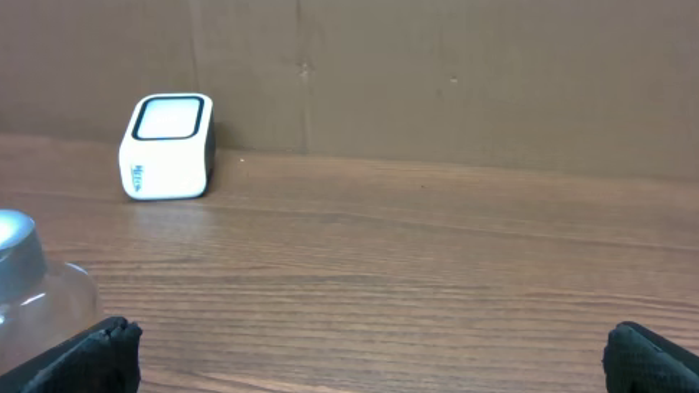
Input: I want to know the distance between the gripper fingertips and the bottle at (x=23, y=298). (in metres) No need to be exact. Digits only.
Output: 0.16
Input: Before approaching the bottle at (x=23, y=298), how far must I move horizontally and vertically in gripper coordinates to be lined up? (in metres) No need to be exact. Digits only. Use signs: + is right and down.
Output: -0.14, 0.05
